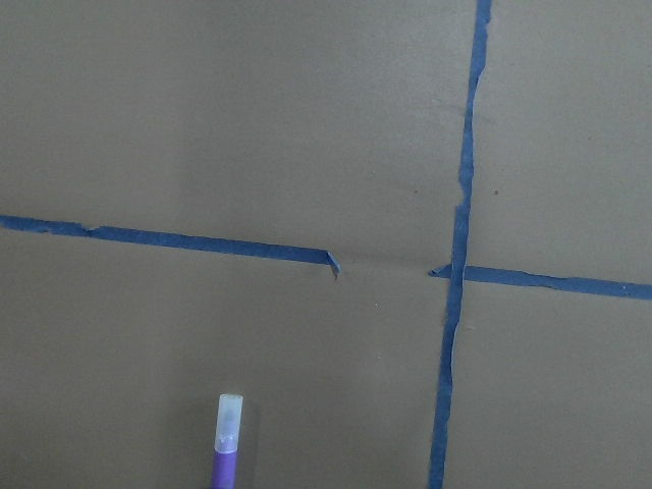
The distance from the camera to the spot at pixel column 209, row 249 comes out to 336 mm.
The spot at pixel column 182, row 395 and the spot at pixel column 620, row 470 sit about 298 mm from each other.
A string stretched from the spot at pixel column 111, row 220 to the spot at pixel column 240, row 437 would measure 180 mm.
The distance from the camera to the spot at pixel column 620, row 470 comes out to 308 mm.
